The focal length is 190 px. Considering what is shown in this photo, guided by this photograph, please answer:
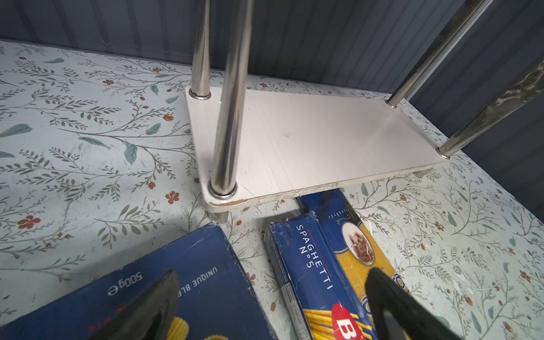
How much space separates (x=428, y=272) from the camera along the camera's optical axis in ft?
0.947

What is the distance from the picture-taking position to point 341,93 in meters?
0.618

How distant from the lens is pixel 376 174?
29.3cm

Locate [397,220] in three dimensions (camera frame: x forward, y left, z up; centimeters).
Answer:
(33.6, -22.1, -8.3)

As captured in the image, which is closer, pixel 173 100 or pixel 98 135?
pixel 98 135

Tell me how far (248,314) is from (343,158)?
231 millimetres

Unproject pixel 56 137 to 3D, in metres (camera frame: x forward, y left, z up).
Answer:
(0.250, 0.283, 0.041)

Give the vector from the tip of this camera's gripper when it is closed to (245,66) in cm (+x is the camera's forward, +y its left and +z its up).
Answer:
(1.2, 1.4, 10.5)

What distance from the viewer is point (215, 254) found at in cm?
15.1

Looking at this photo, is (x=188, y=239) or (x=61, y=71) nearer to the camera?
(x=188, y=239)

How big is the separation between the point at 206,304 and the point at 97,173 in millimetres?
219

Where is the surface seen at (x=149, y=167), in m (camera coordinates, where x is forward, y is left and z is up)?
(0.261, 0.169, 0.003)

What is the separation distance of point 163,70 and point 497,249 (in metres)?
0.749

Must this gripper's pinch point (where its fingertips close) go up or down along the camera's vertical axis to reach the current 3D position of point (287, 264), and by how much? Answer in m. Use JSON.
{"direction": "down", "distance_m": 0.042}

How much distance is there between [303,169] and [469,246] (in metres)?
0.363

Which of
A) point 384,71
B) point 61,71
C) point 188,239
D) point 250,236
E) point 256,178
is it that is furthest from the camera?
point 384,71

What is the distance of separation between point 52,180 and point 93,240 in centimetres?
9.1

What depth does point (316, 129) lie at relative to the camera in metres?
0.316

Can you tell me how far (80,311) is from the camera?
0.113 metres

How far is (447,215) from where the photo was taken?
38.5 cm

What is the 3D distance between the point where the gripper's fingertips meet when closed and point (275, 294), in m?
0.143

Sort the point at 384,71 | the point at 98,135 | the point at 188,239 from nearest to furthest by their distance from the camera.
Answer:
the point at 188,239 → the point at 98,135 → the point at 384,71

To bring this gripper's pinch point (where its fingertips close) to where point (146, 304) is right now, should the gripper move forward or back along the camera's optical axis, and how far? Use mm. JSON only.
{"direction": "back", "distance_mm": 23}

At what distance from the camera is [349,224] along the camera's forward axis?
26.9 centimetres

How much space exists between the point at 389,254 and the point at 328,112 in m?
0.245

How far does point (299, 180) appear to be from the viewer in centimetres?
23.7

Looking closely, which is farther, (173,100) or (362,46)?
(362,46)
